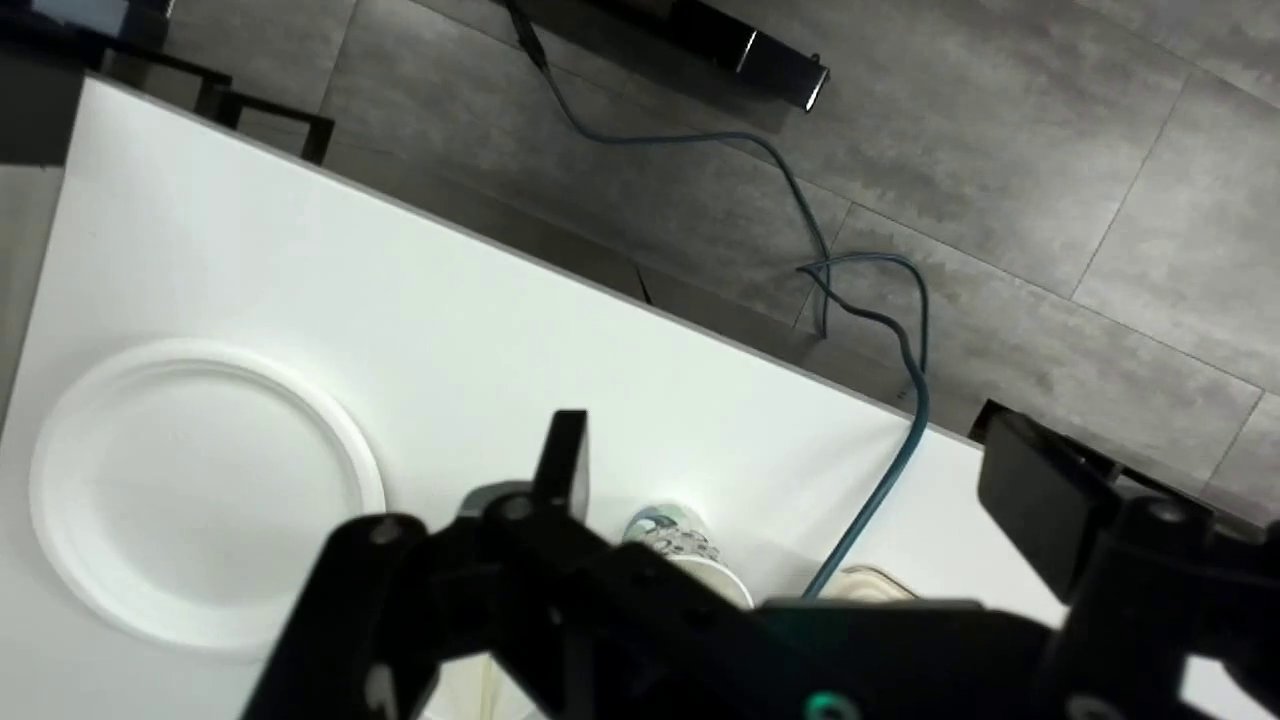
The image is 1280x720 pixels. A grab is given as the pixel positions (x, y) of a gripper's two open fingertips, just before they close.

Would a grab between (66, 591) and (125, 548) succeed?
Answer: Yes

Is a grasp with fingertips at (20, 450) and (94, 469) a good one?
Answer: Yes

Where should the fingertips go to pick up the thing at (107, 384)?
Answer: [[30, 420], [96, 455]]

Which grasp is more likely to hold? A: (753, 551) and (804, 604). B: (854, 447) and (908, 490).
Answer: B

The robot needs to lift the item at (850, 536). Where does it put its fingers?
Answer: [[831, 469], [880, 522]]

